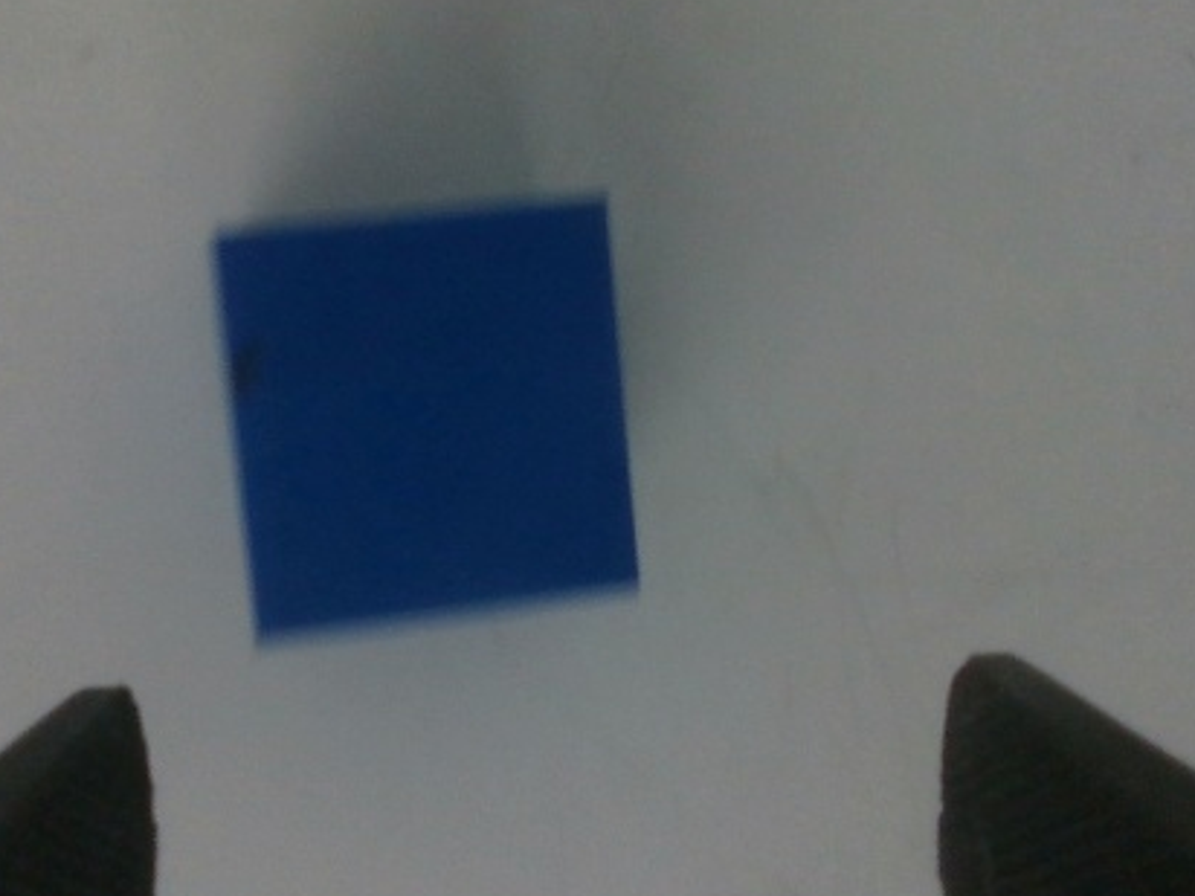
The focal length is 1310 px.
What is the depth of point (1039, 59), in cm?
22.8
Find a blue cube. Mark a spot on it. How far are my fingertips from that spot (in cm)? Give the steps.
Where the fingertips would meet: pixel (571, 763), depth ≈ 11.9 cm
Blue cube: pixel (422, 337), depth ≈ 16.3 cm
Ahead = object depth − fingertip depth = 16.3 − 11.9 = 4.4 cm
Right of the fingertips ≈ -1.7 cm
Down from the fingertips ≈ -4.2 cm
Straight-line distance = √(ahead² + right² + down²) = √(4.4² + (-1.7)² + (-4.2)²) = 6.3 cm
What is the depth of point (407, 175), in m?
0.214
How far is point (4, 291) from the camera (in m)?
0.205
